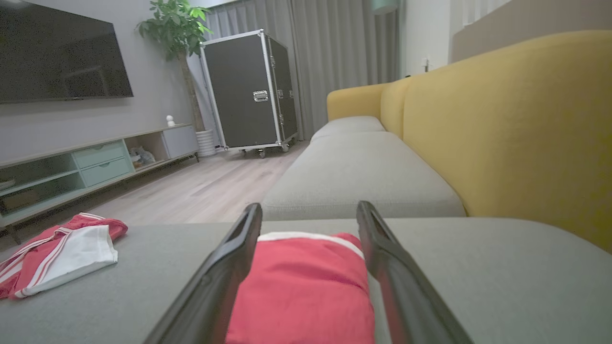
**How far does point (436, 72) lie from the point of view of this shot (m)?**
0.97

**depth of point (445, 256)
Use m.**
0.32

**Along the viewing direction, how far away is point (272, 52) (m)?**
2.56

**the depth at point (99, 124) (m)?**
2.22

